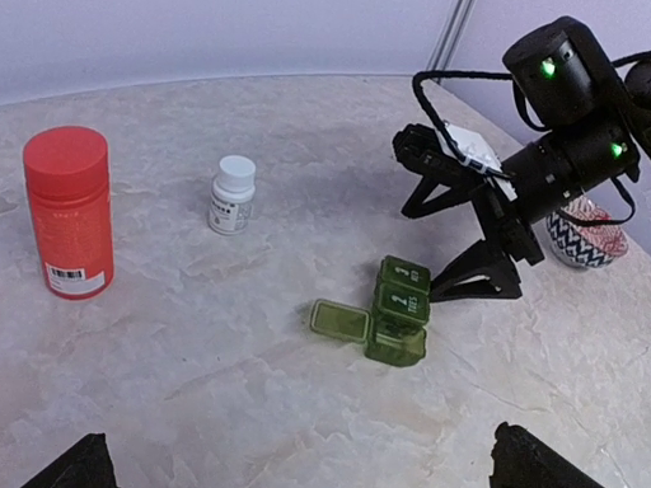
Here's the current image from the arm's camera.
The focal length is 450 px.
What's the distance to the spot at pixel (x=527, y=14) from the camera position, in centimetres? Maybe 72.1 cm.
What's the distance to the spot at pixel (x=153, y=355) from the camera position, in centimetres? Maybe 26.3 cm.
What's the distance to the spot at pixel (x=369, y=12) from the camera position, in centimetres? Maybe 69.9 cm.
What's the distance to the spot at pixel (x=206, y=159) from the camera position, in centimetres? Maybe 43.3 cm.
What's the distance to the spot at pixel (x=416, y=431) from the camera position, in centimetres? Maybe 27.6 cm.
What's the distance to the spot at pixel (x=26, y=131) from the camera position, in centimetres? Maybe 38.7 cm.
